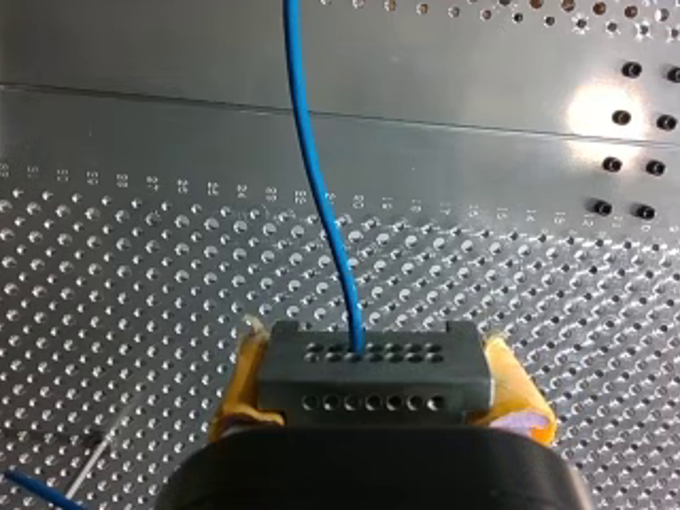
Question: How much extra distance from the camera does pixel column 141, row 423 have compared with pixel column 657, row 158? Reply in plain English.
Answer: The range offset of pixel column 141, row 423 beyond pixel column 657, row 158 is 69 millimetres.

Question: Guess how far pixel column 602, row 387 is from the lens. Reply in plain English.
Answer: The z-distance from the camera to pixel column 602, row 387 is 474 millimetres.

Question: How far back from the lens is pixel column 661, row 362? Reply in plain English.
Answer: Seen from the camera, pixel column 661, row 362 lies at a depth of 467 millimetres.

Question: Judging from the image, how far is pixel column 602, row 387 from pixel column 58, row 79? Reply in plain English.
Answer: Going straight from pixel column 602, row 387 to pixel column 58, row 79 covers 437 millimetres.

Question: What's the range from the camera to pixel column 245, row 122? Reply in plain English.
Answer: The photo places pixel column 245, row 122 at a depth of 426 millimetres.

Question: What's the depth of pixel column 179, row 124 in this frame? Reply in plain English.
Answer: The range from the camera to pixel column 179, row 124 is 428 millimetres.

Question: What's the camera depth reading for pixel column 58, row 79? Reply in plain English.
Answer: Pixel column 58, row 79 lies at roughly 422 millimetres from the camera.

